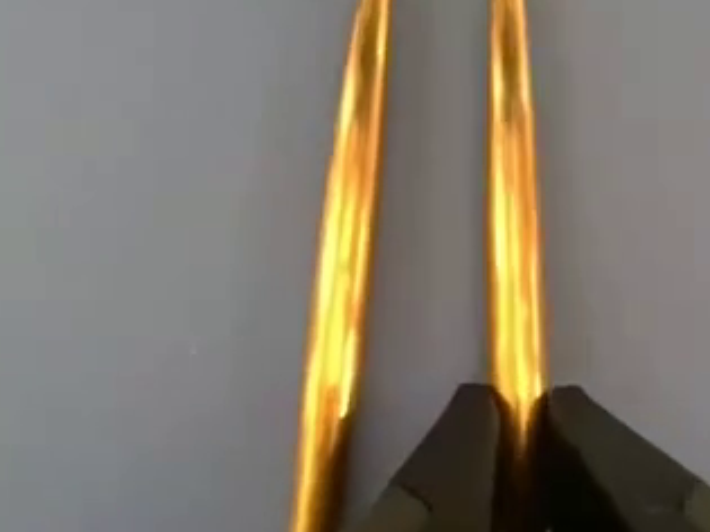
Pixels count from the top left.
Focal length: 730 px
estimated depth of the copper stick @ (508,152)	9.6 centimetres
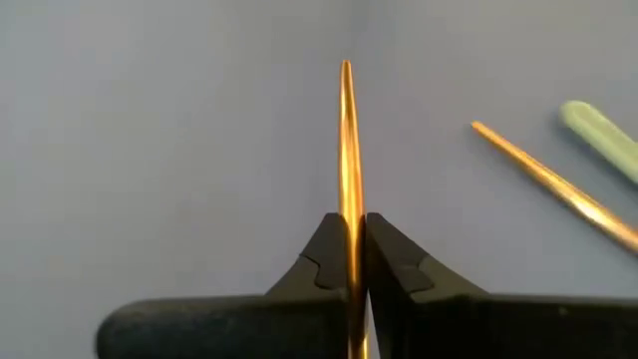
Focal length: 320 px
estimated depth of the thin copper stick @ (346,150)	17.0 centimetres
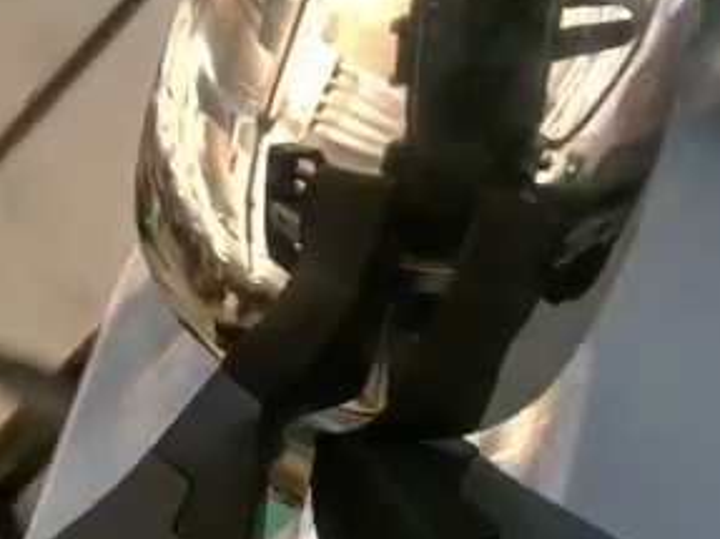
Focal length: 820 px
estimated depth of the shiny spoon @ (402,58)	7.6 centimetres
